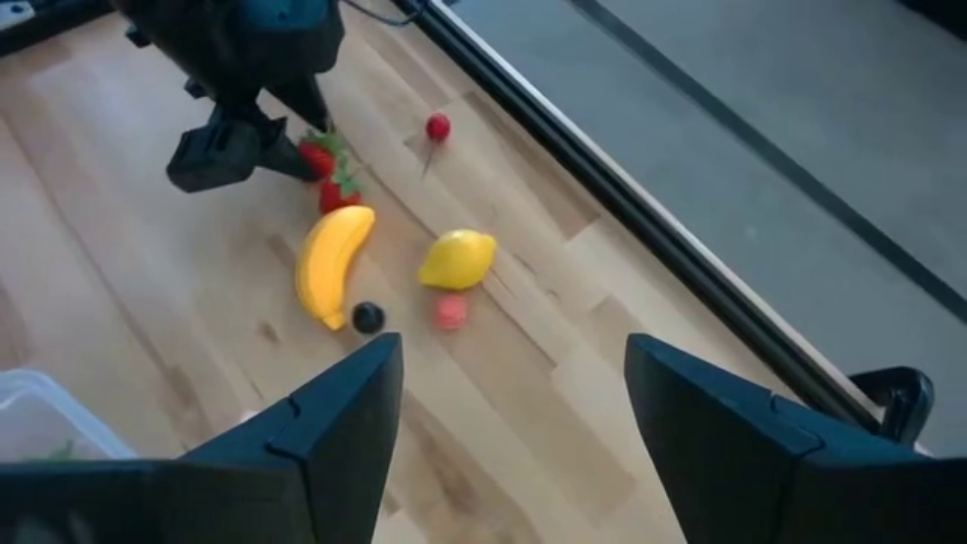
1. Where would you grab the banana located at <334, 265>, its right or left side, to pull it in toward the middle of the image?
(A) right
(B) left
(A)
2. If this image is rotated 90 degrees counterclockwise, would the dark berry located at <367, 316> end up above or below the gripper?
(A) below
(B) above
(A)
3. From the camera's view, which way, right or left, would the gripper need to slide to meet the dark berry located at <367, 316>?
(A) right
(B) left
(B)
